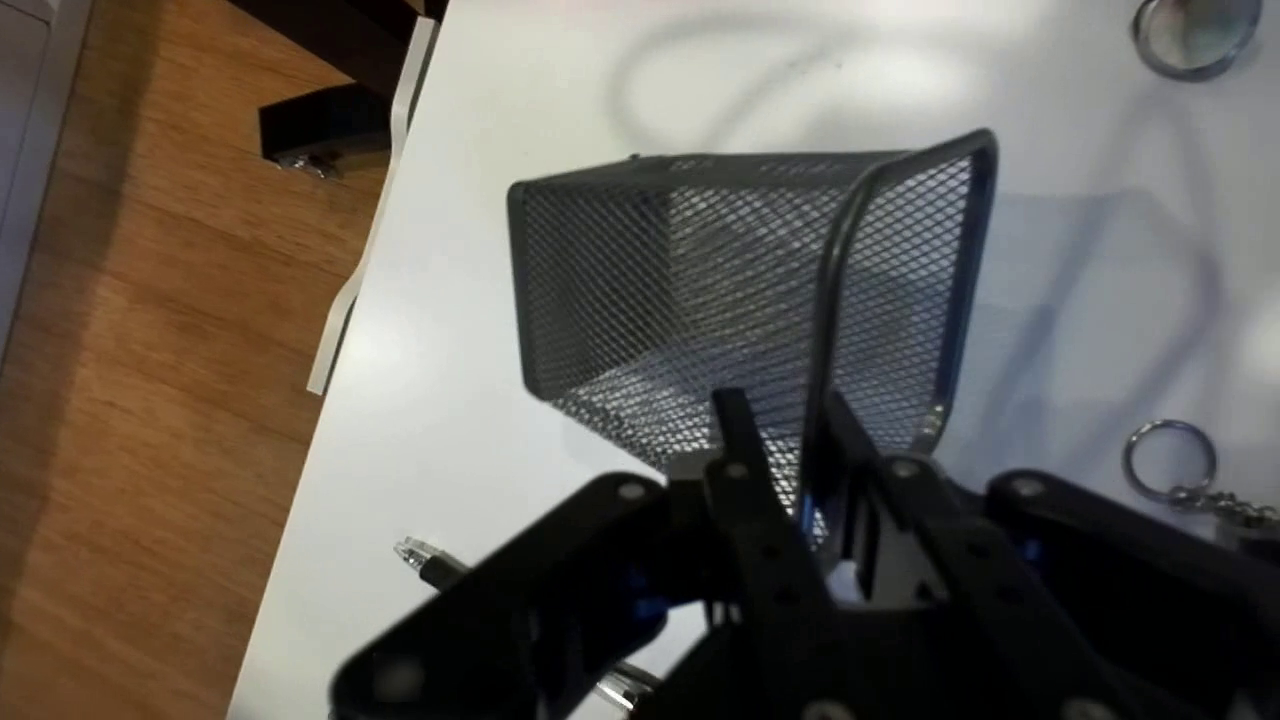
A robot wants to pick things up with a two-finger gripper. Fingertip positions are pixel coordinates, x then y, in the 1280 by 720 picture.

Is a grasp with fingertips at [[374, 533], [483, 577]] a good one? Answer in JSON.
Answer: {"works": true}

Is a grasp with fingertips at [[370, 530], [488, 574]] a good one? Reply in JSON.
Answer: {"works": true}

